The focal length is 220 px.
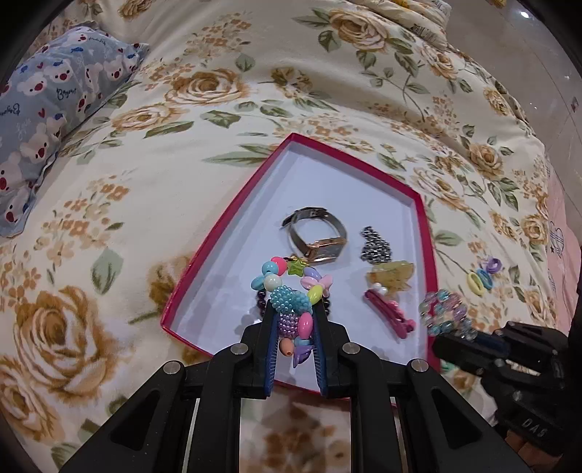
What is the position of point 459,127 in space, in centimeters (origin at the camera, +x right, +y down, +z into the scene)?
(52.1, -38.2, 48.6)

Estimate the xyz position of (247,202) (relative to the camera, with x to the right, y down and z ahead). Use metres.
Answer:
(-0.047, -0.046, 0.217)

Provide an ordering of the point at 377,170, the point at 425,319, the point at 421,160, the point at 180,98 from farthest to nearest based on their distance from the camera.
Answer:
the point at 421,160 → the point at 180,98 → the point at 377,170 → the point at 425,319

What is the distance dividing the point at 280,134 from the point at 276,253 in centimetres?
26.2

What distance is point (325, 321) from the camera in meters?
0.098

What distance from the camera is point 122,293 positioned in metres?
0.159

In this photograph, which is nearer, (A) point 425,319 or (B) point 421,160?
(A) point 425,319

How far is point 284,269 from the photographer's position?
5.44 inches

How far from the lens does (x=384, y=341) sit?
0.576 feet

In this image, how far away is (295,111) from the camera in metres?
0.418

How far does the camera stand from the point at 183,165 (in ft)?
0.840

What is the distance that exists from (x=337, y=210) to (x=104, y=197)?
0.298 m

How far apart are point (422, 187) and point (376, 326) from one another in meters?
0.308

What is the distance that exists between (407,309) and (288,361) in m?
0.132

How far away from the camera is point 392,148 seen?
0.421 meters

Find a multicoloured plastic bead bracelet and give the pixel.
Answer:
[291, 287]

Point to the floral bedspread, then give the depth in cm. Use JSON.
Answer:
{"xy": [204, 109], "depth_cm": 35.9}

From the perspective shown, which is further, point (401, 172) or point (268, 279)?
point (401, 172)

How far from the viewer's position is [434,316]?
119 millimetres
